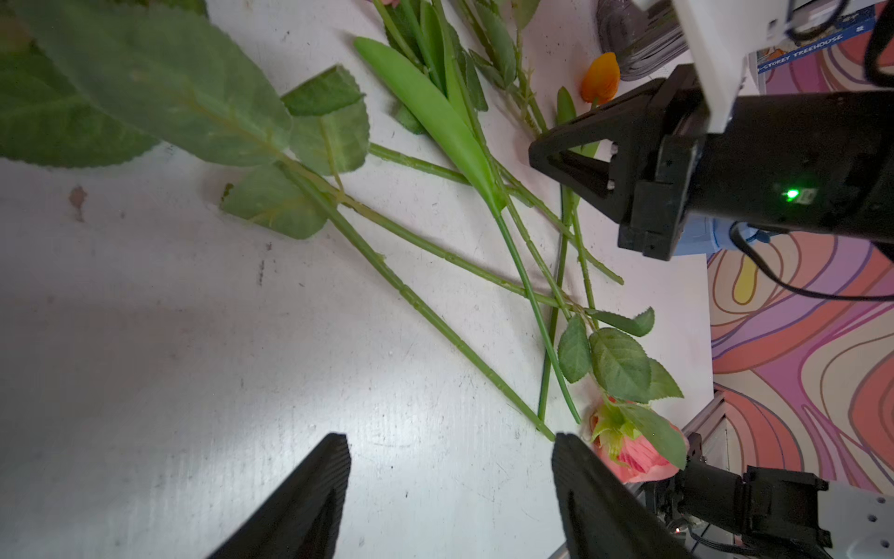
**Is the green stem near [296, 171] inside 20 cm of the manipulator's finger tips?**
yes

